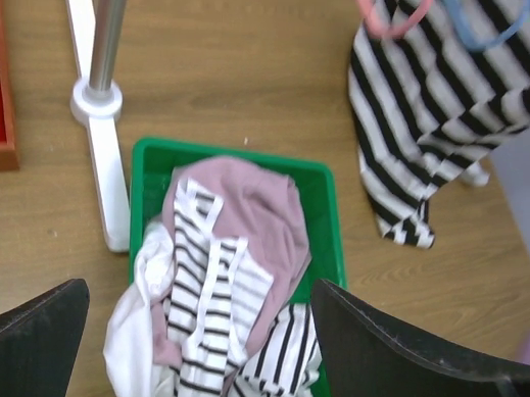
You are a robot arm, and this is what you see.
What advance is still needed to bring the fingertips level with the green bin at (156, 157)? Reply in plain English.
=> Counting only the direction the gripper points, the green bin at (156, 157) is ahead of the jaw tips by 11.1 inches.
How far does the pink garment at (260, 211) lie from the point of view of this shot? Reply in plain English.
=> The depth at the pink garment at (260, 211) is 17.7 inches.
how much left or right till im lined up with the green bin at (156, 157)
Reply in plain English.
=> The side-to-side move that centers the gripper on the green bin at (156, 157) is 2.3 inches left.
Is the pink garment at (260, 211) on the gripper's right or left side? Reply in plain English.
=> In the photo, the pink garment at (260, 211) is found to the right of the gripper.
